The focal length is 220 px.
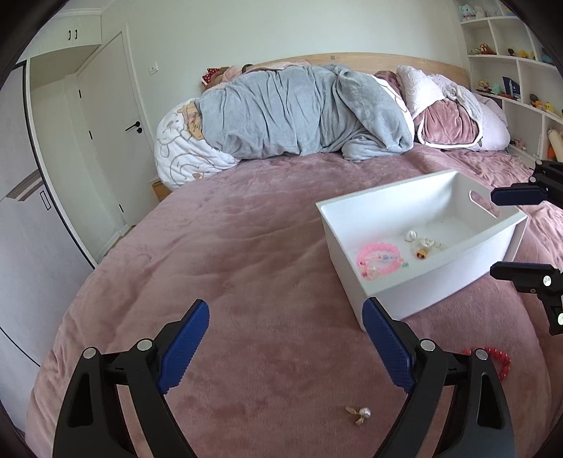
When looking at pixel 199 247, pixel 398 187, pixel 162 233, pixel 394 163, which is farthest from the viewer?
pixel 394 163

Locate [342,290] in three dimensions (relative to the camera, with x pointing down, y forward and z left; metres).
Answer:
(0.067, 0.293, -0.084)

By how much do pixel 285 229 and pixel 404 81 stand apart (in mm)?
887

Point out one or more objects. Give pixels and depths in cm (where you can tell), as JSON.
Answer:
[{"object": "bed", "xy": [246, 282], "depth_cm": 34.1}, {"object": "white bin", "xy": [422, 282], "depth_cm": 18.0}, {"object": "pearl earring", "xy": [360, 413], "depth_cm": 15.2}, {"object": "red bead bracelet", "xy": [494, 353]}]

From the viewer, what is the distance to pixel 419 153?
1.868 feet

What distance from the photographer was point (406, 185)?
29.5 cm

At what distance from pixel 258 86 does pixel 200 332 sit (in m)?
0.925

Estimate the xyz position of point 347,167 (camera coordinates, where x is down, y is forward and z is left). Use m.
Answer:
(-0.239, 0.636, -0.201)

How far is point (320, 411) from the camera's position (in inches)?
6.53

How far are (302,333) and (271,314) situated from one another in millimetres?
53

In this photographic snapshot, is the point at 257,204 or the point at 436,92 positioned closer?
the point at 257,204

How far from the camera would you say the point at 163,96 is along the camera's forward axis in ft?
3.879

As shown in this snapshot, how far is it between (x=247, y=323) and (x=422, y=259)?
0.281 meters

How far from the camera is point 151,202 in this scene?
1825mm

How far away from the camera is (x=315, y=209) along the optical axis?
495 millimetres

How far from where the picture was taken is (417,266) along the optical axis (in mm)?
168

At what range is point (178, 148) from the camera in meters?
0.732

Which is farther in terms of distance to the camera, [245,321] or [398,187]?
[398,187]
